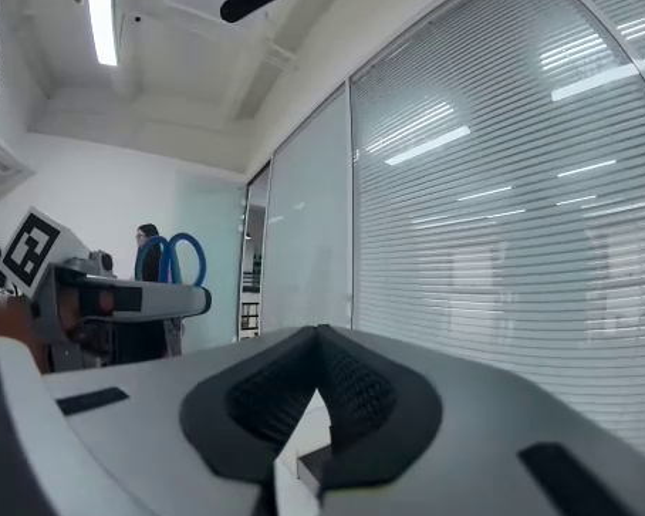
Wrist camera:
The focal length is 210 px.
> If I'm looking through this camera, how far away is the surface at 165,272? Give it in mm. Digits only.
173
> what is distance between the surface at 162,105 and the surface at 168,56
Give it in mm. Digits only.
697
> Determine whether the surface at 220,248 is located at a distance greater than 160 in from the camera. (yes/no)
no
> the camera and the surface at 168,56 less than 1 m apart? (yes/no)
no
